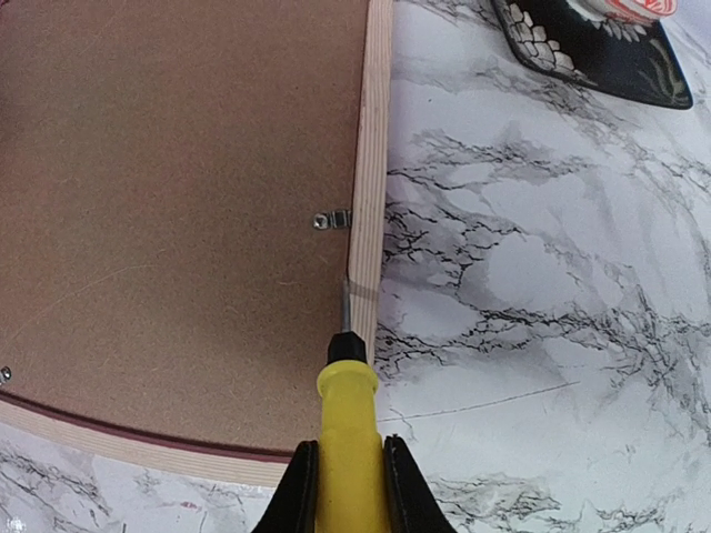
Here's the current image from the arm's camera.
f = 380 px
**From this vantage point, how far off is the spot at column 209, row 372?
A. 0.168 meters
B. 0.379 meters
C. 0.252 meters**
A

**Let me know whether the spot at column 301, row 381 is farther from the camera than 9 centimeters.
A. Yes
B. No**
A

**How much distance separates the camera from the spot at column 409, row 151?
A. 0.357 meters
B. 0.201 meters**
B

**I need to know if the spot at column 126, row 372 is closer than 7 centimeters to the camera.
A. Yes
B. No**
B

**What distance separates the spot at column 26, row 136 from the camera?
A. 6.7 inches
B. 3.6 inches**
A

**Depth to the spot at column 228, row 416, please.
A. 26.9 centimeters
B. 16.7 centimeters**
B

